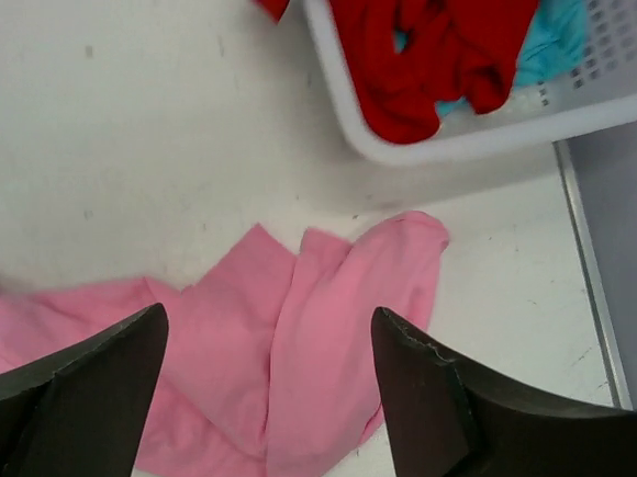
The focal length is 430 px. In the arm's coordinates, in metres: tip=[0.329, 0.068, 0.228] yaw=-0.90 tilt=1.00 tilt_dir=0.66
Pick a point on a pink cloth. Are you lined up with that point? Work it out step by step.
Pink cloth: pixel (267, 392)
Going straight down, the gripper lands at: (273, 317)
Offset right in the image: about -0.003 m
Offset up in the image: about -0.057 m
Image right, in the arm's axes = (cos(yaw), sin(yaw)) = (cos(-0.90), sin(-0.90)) = (0.622, -0.783)
Image up, in the arm's axes = (-sin(yaw), cos(yaw)) = (0.783, 0.622)
Move = offset right * image right + offset up * image up = -0.003 * (0.622, -0.783) + (-0.057) * (0.783, 0.622) = (-0.046, -0.033) m
Goal = tip + move = (0.329, 0.068) + (-0.046, -0.033) = (0.283, 0.035) m
Length of the move = sqrt((-0.046)^2 + (-0.033)^2) = 0.057 m
Lined up (within 0.02 m)? 0.057 >= 0.02, so no
